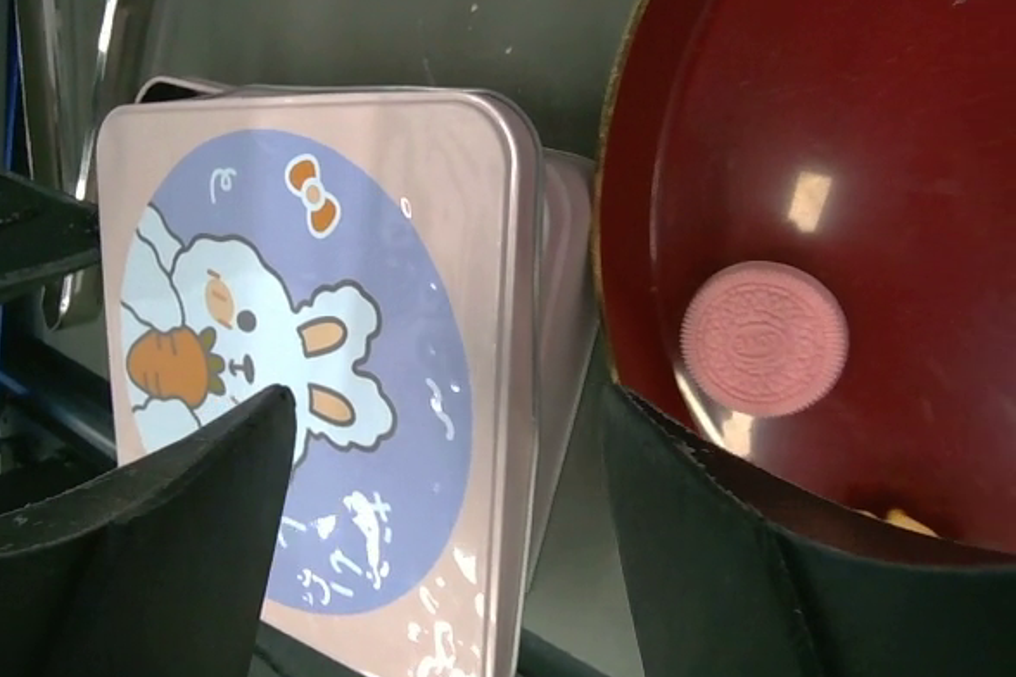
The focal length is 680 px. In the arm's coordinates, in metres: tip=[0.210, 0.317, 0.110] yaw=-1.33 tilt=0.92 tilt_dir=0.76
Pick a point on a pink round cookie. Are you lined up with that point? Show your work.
Pink round cookie: at (764, 329)
Going straight down, the gripper lands at: (519, 373)
Error right in the picture: about 0.051 m
Error up in the picture: about 0.010 m
Picture right, in the arm's axes = (cos(yaw), sin(yaw)) = (cos(-1.33), sin(-1.33)) = (0.238, -0.971)
Picture up, in the arm's axes = (-sin(yaw), cos(yaw)) = (0.971, 0.238)
Move = error right * picture right + error up * picture up = 0.051 * (0.238, -0.971) + 0.010 * (0.971, 0.238) = (0.022, -0.047) m
Goal = tip + move = (0.210, 0.317) + (0.022, -0.047) = (0.232, 0.270) m
Length of the move = sqrt(0.022^2 + (-0.047)^2) = 0.052 m
Lined up (within 0.02 m)? 0.052 >= 0.02, so no
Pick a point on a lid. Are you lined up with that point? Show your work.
Lid: at (330, 246)
Going straight down, the gripper lands at: (519, 373)
Error right in the picture: about -0.059 m
Error up in the picture: about 0.033 m
Picture right, in the arm's axes = (cos(yaw), sin(yaw)) = (cos(-1.33), sin(-1.33)) = (0.238, -0.971)
Picture up, in the arm's axes = (-sin(yaw), cos(yaw)) = (0.971, 0.238)
Move = error right * picture right + error up * picture up = -0.059 * (0.238, -0.971) + 0.033 * (0.971, 0.238) = (0.018, 0.065) m
Goal = tip + move = (0.210, 0.317) + (0.018, 0.065) = (0.228, 0.382) m
Length of the move = sqrt(0.018^2 + 0.065^2) = 0.067 m
Lined up (within 0.02 m)? 0.067 >= 0.02, so no
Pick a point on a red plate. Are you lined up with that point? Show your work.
Red plate: at (814, 94)
Going straight down, the gripper lands at: (519, 373)
Error right in the picture: about 0.060 m
Error up in the picture: about 0.076 m
Picture right, in the arm's axes = (cos(yaw), sin(yaw)) = (cos(-1.33), sin(-1.33)) = (0.238, -0.971)
Picture up, in the arm's axes = (-sin(yaw), cos(yaw)) = (0.971, 0.238)
Move = error right * picture right + error up * picture up = 0.060 * (0.238, -0.971) + 0.076 * (0.971, 0.238) = (0.088, -0.040) m
Goal = tip + move = (0.210, 0.317) + (0.088, -0.040) = (0.298, 0.277) m
Length of the move = sqrt(0.088^2 + (-0.040)^2) = 0.097 m
Lined up (within 0.02 m)? 0.097 >= 0.02, so no
